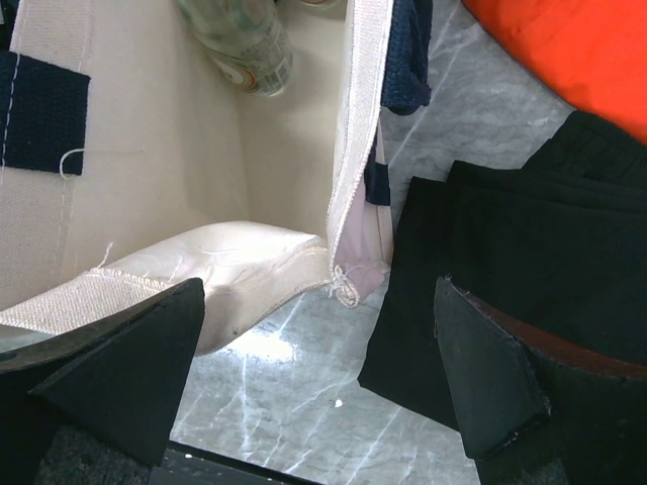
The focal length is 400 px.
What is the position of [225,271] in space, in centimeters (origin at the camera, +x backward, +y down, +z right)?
(-16.3, 1.3, -4.3)

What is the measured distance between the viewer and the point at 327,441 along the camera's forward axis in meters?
0.355

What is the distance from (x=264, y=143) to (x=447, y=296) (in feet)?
0.953

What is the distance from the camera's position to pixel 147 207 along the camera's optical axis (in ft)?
0.686

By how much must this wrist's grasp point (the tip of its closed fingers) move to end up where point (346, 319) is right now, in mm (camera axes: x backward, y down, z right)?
(-211, 53, 18)

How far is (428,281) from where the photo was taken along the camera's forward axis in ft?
1.104

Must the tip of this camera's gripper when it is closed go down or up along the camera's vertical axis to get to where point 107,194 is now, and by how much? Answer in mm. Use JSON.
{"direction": "up", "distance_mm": 40}

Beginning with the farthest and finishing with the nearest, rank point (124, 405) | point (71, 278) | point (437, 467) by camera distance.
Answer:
1. point (437, 467)
2. point (71, 278)
3. point (124, 405)

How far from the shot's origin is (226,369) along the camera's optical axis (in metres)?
0.371

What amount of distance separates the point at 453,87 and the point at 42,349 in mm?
367

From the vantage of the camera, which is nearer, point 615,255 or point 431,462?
point 615,255

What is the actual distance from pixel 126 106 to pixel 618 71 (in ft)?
1.214

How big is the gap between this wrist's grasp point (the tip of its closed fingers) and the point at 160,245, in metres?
0.079

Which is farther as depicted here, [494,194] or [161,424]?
[494,194]

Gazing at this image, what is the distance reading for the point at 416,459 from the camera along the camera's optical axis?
1.129 feet

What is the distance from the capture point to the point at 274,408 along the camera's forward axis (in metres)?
0.363

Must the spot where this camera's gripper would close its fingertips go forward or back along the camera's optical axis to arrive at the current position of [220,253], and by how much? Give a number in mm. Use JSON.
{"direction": "forward", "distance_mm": 21}

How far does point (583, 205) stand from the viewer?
0.301m

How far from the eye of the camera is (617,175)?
30.8 centimetres

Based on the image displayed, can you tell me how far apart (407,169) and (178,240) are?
240mm

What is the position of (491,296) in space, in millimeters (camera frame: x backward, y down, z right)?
(-324, 46, 131)

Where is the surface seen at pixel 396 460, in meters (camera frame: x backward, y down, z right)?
(-0.346, 0.192, 0.057)

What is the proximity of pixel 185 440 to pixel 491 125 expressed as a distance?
1.329ft

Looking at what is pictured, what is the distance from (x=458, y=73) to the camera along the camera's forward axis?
0.364 meters

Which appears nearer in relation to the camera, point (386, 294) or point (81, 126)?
point (81, 126)

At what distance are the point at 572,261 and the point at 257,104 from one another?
0.307m

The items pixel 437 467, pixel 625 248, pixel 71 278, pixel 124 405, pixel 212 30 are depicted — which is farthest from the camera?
pixel 437 467
